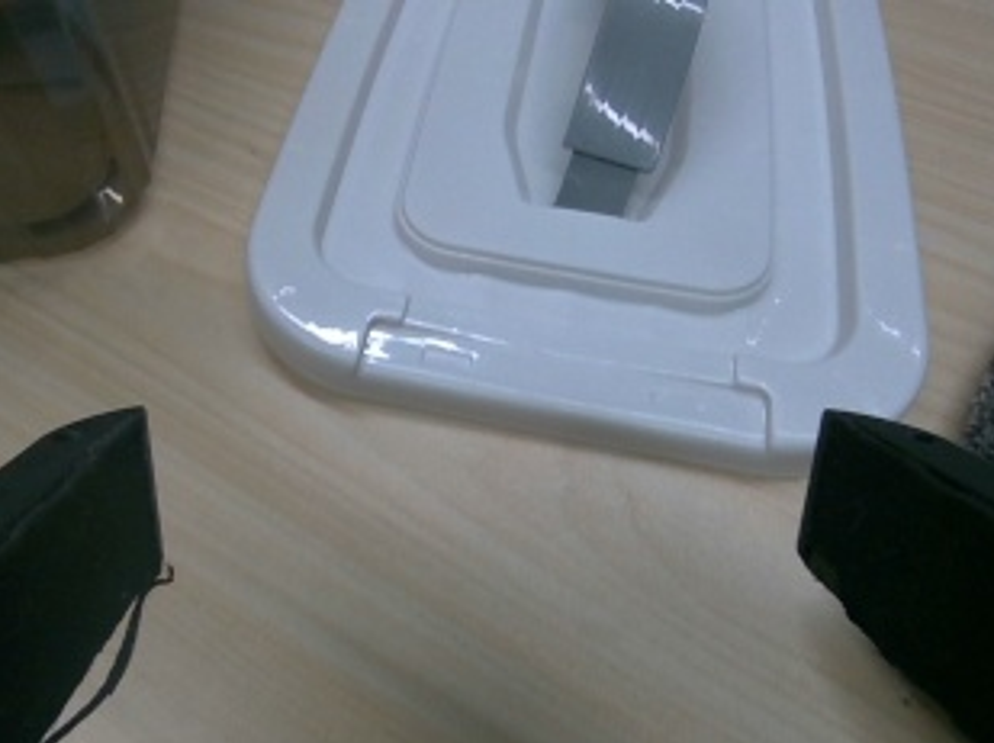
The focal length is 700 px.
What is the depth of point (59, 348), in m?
0.177
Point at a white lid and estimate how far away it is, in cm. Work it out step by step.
Position in the image: (661, 329)
Endpoints: (252, 236), (911, 236)
Size in pixels = 911 - 252 = 659 px
Physical size ≈ 17.2 cm
Distance = focal length · physical size / size in pixels = 700 · 17.2 / 659 = 18.3 cm
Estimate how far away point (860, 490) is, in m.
0.079
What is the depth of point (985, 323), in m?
0.178
